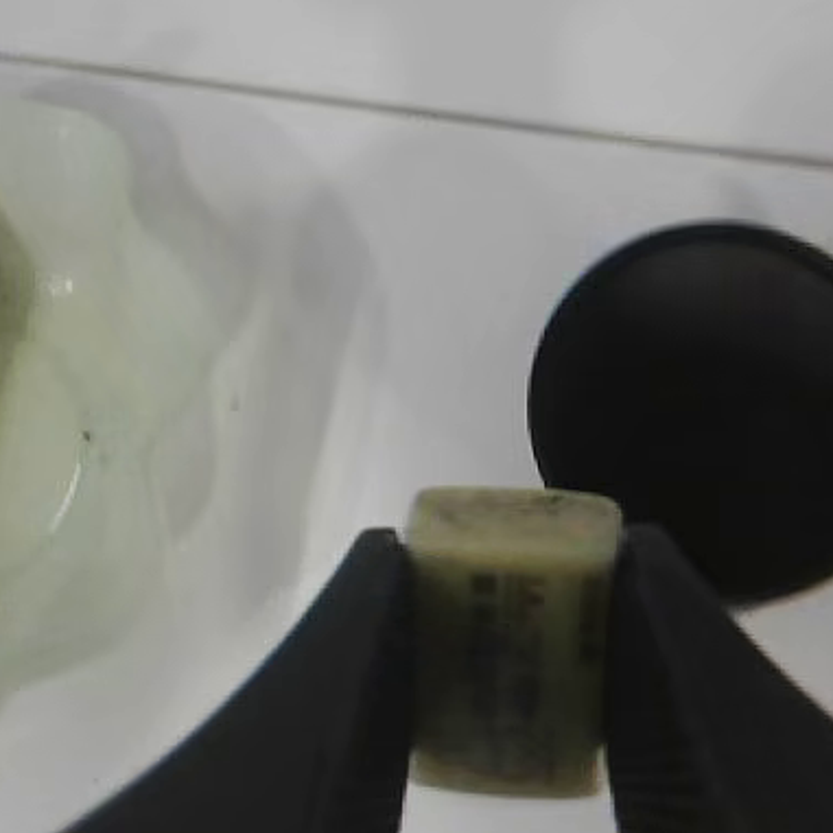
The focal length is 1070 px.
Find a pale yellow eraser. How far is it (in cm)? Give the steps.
Pixel: (512, 562)
Opposite edges: (498, 791), (515, 490)
Apparent size = sqrt((515 - 498)**2 + (791 - 490)**2) = 301 px
Physical size ~ 3.2 cm
Depth = focal length * physical size / apparent size = 1070 * 3.2 / 301 = 11.4 cm
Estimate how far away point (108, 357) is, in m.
0.360
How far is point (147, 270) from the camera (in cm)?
32.5
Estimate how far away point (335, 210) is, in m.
0.370
